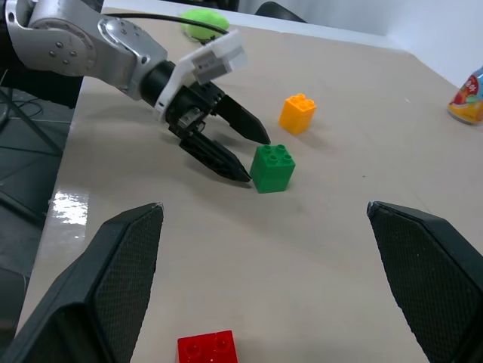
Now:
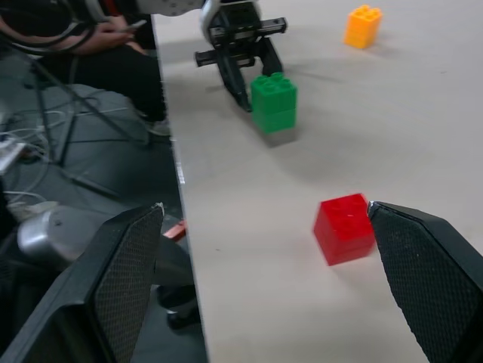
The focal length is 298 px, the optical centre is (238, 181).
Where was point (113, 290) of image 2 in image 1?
on the gripper
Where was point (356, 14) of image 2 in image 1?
[292, 101]
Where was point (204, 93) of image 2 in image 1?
[113, 152]
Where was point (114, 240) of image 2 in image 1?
on the gripper
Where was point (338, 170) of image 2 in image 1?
[232, 279]
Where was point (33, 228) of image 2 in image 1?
out of view
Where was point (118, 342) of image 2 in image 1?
on the gripper
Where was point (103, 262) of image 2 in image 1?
on the gripper
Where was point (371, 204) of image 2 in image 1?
on the gripper
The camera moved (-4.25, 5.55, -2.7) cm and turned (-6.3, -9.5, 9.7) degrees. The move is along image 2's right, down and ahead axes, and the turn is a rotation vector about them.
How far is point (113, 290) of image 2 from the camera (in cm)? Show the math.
In image 1: it moves with the camera, so can't triangulate
Depth ~ 6.2 cm
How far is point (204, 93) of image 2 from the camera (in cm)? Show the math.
In image 1: (113, 152)
Lens distortion: small
Without the rotation = (113, 152) rotated by (6.3, 9.5, -9.7) degrees = (161, 138)
Parallax in y = 138 - 93 = 45 px
Pixels from centre = 138 - 181 = -43 px
Depth = (focal length * move down - pixels from centre * move ahead) / parallax = (298 * 5.55 - (-43) * (-2.7)) / 45 = (1653.9 - 116.1) / 45 = 1537.8 / 45 = 34.2 cm
